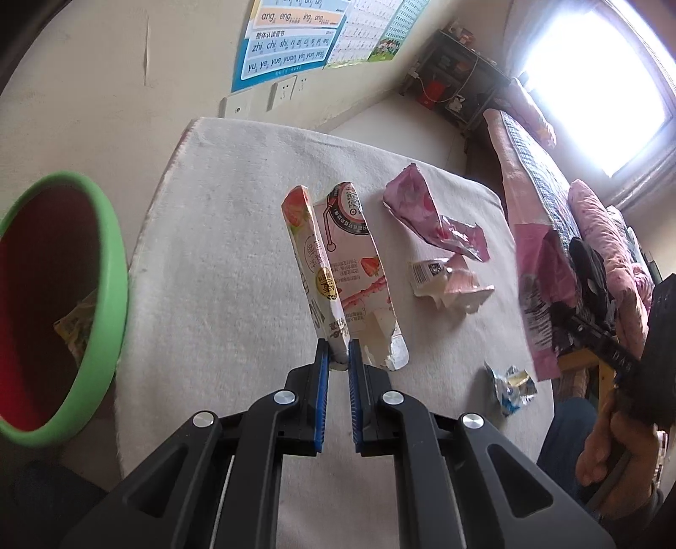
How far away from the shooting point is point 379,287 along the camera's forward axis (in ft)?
0.426

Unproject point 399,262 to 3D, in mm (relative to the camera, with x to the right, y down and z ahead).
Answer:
(63, -23, 259)

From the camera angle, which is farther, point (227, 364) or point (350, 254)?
point (227, 364)

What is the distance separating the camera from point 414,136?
1372mm

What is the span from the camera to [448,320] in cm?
25.3

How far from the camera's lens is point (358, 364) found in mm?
96

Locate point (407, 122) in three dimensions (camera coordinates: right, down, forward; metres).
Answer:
(0.455, -1.079, 1.435)

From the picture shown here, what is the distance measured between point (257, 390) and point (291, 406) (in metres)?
0.106

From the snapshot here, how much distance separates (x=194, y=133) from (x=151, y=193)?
0.229 m

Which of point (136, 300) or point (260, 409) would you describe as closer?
point (260, 409)

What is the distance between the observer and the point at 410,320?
23.5 cm

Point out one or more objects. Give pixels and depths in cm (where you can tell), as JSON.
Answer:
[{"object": "counter", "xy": [219, 262], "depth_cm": 19.0}, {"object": "flattened strawberry carton", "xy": [338, 270]}]

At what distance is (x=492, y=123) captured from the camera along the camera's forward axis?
1.175 metres

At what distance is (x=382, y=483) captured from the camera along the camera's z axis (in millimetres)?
162

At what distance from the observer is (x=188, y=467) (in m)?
0.044

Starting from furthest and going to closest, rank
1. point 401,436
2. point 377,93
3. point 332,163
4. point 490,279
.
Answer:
1. point 377,93
2. point 490,279
3. point 332,163
4. point 401,436

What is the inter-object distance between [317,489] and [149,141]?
1.627 feet

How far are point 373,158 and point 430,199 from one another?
0.376 feet
